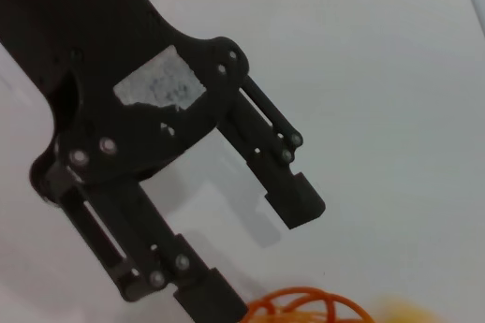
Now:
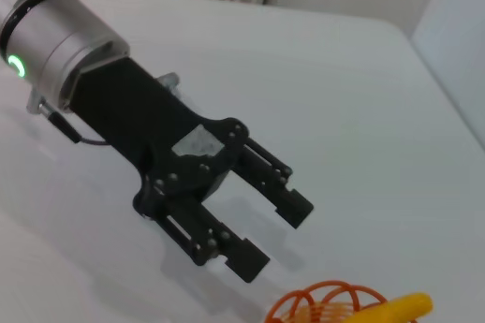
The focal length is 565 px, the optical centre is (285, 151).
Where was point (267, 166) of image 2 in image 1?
[266, 126]
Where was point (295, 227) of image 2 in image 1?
[290, 227]
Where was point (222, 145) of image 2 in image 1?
[203, 89]
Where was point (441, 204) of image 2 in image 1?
[459, 165]
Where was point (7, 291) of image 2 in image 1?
out of view
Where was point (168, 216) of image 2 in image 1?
[86, 203]
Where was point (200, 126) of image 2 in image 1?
[171, 50]
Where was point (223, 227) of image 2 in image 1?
[180, 245]
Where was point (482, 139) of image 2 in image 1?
out of view
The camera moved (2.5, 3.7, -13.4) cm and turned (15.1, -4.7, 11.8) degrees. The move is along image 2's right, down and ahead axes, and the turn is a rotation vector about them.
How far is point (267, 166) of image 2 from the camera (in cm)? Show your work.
In image 1: (266, 126)
Lens distortion: small
Corrected for the turn = (266, 126) rotated by (-15.1, 4.7, -11.8) degrees = (323, 276)
Disparity in y = 276 - 166 = 110 px
Pixels from centre = 276 - 151 = 125 px
Depth = (focal length · move down - pixels from centre · move ahead) / disparity = (565 · 3.7 - 125 · (-13.4)) / 110 = (2090.5 - (-1675)) / 110 = 3765.5 / 110 = 34.2 cm
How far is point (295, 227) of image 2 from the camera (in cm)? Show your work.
In image 1: (290, 227)
Lens distortion: small
Corrected for the turn = (290, 227) rotated by (-15.1, 4.7, -11.8) degrees = (371, 380)
Disparity in y = 380 - 227 = 153 px
Pixels from centre = 380 - 151 = 229 px
Depth = (focal length · move down - pixels from centre · move ahead) / disparity = (565 · 3.7 - 229 · (-13.4)) / 153 = (2090.5 - (-3068.6)) / 153 = 5159.1 / 153 = 33.7 cm
